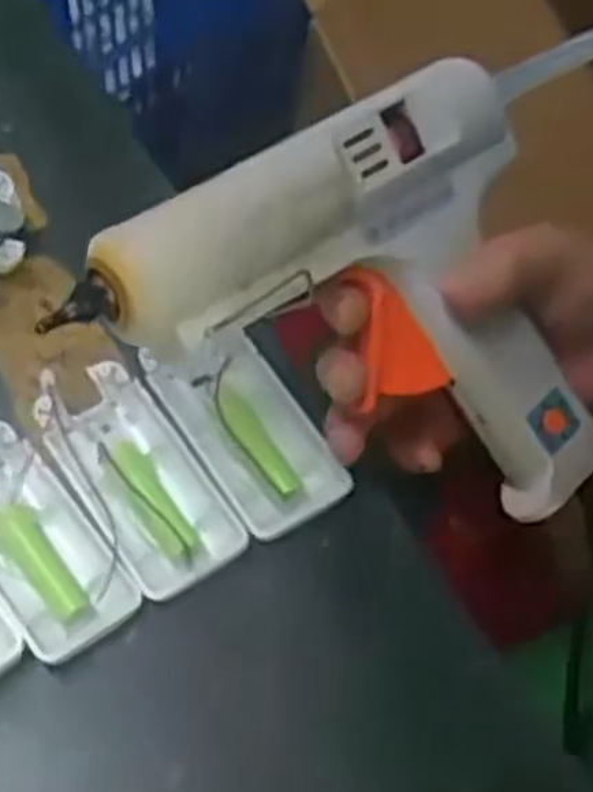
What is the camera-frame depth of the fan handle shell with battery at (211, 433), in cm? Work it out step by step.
Edge pixels: (140, 350), (274, 539)
Actual size across the view ≈ 9.0 cm
Size in the image = sqrt((274 - 140)^2 + (539 - 350)^2) = 232 px
Focal length ≈ 1080 px
Depth = focal length * actual size / size in the image = 1080 * 9.0 / 232 = 41.9 cm
